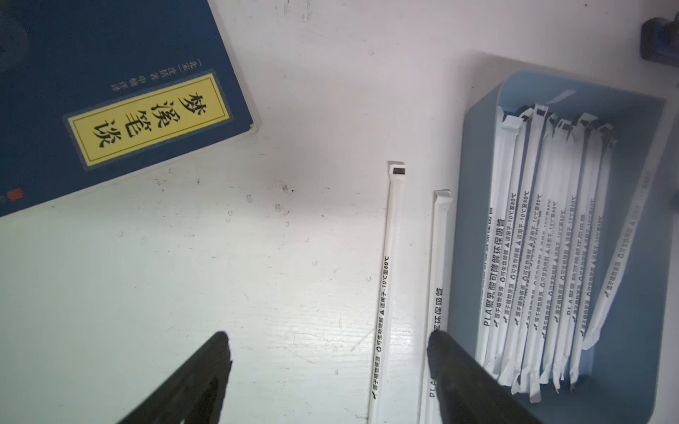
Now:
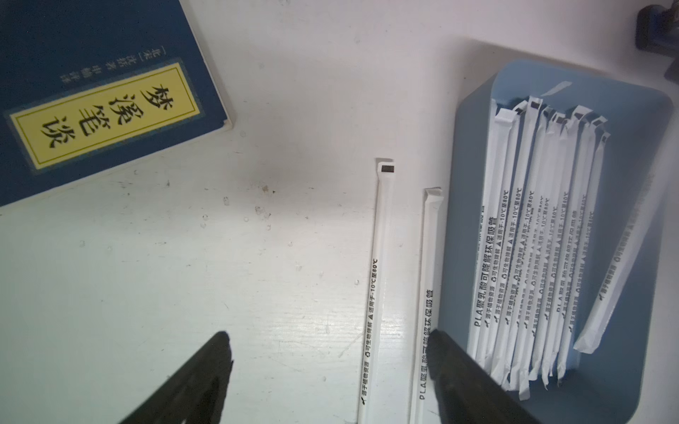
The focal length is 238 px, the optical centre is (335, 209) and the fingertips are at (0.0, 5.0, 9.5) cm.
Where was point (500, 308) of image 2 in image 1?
[509, 309]
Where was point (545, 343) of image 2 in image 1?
[556, 346]
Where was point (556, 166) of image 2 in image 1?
[563, 171]
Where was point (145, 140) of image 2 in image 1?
[180, 142]
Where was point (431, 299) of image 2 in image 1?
[441, 297]
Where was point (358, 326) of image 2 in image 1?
[370, 321]
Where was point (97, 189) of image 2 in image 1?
[136, 185]
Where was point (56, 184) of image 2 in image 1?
[102, 180]
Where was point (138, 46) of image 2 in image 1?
[178, 59]
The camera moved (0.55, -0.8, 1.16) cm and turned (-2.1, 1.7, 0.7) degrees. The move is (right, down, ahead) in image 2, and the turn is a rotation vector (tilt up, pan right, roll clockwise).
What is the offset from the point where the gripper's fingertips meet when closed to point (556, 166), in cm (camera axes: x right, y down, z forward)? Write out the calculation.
Same point in image 1: (563, 171)
Lens distortion: small
Corrected for the turn = (563, 171) rotated by (2.1, -1.7, -0.7) degrees = (551, 160)
Shift in y = 160 - 166 = -6 px, too small to triangulate
Estimated depth ~ 21.4 cm
Right of the camera ~ 19.9 cm
Down from the camera ~ -3.6 cm
From the fingertips = (right, down, depth) - fingertips = (19.9, -3.6, 21.4) - (0.0, 5.0, 9.5) = (19.9, -8.6, 11.9) cm
Between the fingers? no
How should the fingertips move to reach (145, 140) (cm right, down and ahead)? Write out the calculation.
Same point in image 1: (180, 142)
Lens distortion: small
Corrected for the turn = (180, 142) rotated by (2.1, -1.7, -0.7) degrees = (167, 133)
Shift in x = 167 - 145 = 22 px
Pixels from centre = 167 - 335 = -168 px
Depth = (focal length * move right - pixels from centre * move ahead) / shift = (238 * 0.55 - (-168) * 1.16) / 22 = (130.9 - (-194.88)) / 22 = 325.78 / 22 = 14.8 cm
Right of the camera ~ -11.9 cm
Down from the camera ~ -4.0 cm
From the fingertips = (right, down, depth) - fingertips = (-11.9, -4.0, 14.8) - (0.0, 5.0, 9.5) = (-11.9, -9.0, 5.3) cm
Between the fingers? no
